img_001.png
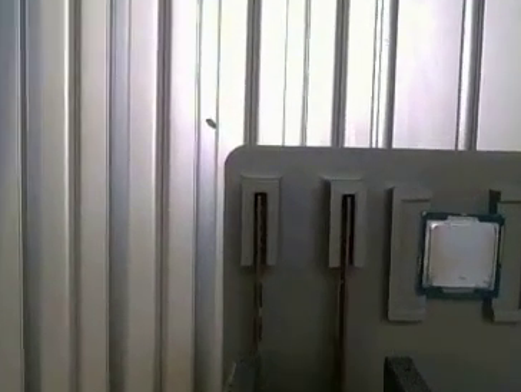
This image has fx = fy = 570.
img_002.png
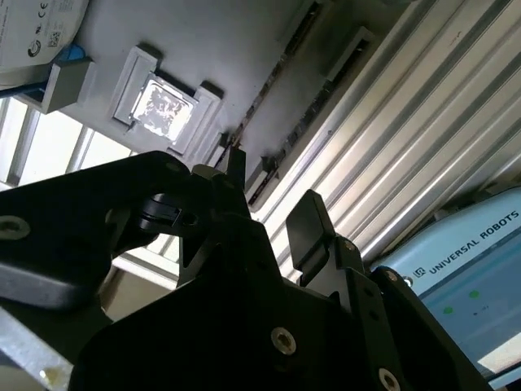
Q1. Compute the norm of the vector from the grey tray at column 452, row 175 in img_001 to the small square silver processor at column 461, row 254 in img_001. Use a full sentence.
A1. A string stretched from the grey tray at column 452, row 175 in img_001 to the small square silver processor at column 461, row 254 in img_001 would measure 1.4 inches.

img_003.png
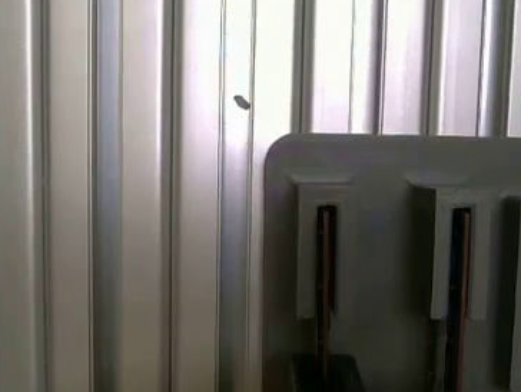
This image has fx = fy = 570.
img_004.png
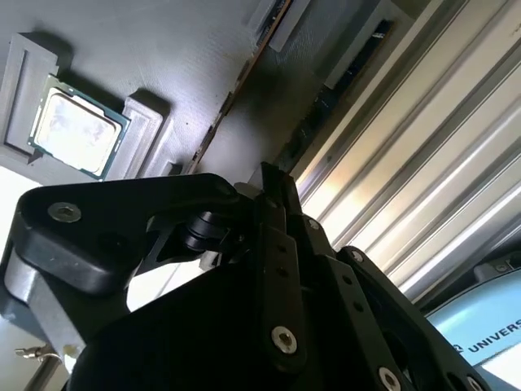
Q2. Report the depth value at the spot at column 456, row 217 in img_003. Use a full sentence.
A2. The picture puts the spot at column 456, row 217 in img_003 at a depth of 5.9 inches.

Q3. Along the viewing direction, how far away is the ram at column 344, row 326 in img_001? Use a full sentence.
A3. The ram at column 344, row 326 in img_001 has a depth from the camera of 9.9 inches.

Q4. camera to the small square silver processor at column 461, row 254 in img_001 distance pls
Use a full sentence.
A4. The distance from the camera to the small square silver processor at column 461, row 254 in img_001 is 9.5 inches.

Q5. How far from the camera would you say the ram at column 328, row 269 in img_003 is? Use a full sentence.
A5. The z-distance from the camera to the ram at column 328, row 269 in img_003 is 6.3 inches.

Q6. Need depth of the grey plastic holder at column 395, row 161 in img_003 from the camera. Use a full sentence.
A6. The grey plastic holder at column 395, row 161 in img_003 sits 6.5 inches from the camera.

